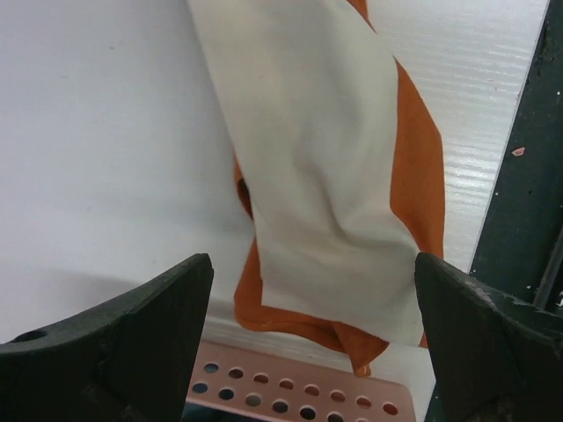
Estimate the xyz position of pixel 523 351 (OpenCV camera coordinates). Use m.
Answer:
(0.045, 0.026, 0.066)

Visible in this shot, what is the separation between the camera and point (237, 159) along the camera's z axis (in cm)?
16.3

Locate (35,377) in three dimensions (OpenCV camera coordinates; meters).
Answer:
(-0.036, 0.024, 0.059)

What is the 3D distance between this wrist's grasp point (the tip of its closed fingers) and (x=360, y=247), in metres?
0.022

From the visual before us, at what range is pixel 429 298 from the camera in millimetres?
122

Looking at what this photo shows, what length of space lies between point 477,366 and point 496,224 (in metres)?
0.117

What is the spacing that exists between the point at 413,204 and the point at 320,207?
42 millimetres

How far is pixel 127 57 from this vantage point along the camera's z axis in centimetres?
19.2

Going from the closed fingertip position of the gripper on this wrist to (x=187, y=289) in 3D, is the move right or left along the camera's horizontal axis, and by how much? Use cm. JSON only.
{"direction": "left", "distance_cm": 4.1}

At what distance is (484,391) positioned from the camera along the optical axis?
0.082m

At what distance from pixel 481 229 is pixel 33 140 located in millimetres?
243

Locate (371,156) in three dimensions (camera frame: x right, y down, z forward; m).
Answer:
(0.035, -0.021, 0.145)

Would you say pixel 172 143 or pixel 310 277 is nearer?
pixel 310 277

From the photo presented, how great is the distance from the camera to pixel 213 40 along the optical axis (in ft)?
0.462

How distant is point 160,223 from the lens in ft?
0.725

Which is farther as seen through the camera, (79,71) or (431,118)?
(79,71)

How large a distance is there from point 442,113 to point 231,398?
18.2 centimetres

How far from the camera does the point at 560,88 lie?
6.11 inches

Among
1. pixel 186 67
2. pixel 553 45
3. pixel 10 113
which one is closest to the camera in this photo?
pixel 553 45

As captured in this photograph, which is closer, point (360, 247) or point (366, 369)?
point (360, 247)

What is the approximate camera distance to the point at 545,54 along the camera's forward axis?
15.2cm

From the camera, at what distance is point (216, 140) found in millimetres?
196

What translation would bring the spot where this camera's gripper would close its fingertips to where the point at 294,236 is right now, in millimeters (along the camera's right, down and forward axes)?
(-7, -8, 15)

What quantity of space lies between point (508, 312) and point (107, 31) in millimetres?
204

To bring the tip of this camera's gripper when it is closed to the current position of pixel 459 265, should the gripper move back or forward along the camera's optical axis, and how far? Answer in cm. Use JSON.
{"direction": "forward", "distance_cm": 4.1}

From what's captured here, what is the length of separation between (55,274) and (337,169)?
0.202 meters

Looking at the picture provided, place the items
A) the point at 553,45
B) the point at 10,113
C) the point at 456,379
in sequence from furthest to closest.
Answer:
the point at 10,113
the point at 553,45
the point at 456,379
